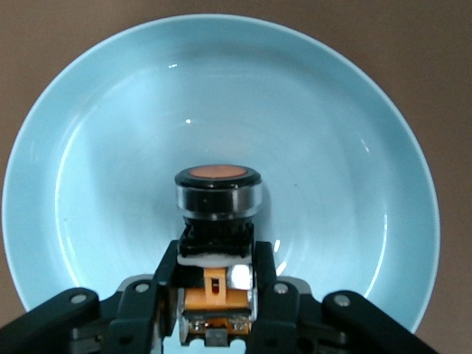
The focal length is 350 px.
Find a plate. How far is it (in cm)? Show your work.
Location: (175, 94)
Edges: (11, 156), (430, 178)
Size in the image = sqrt((430 - 11)^2 + (178 - 156)^2) = 420 px
Actual size ≈ 17.3 cm
Distance = focal length * actual size / size in the image = 350 * 17.3 / 420 = 14.4 cm
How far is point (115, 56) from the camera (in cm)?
14.4
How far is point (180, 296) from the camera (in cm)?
13.8
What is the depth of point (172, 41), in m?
0.143
